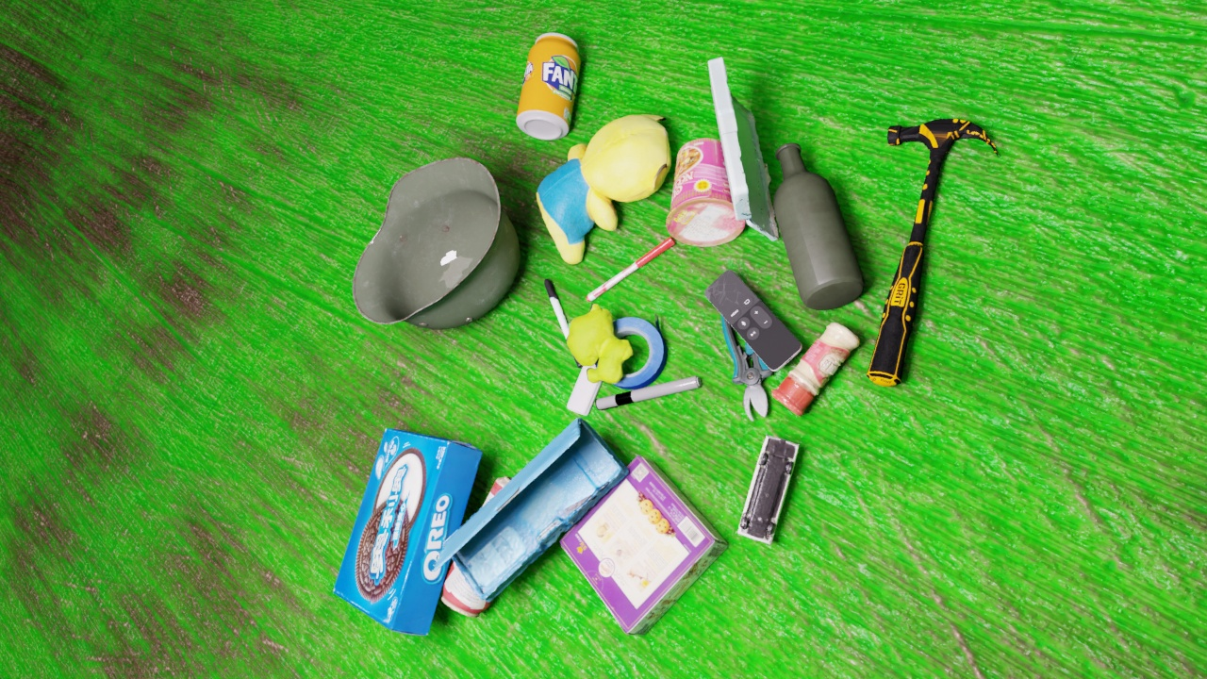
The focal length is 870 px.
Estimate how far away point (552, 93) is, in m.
1.244
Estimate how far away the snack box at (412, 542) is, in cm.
113.3
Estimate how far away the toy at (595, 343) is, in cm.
108.1
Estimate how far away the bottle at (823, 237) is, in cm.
100.1
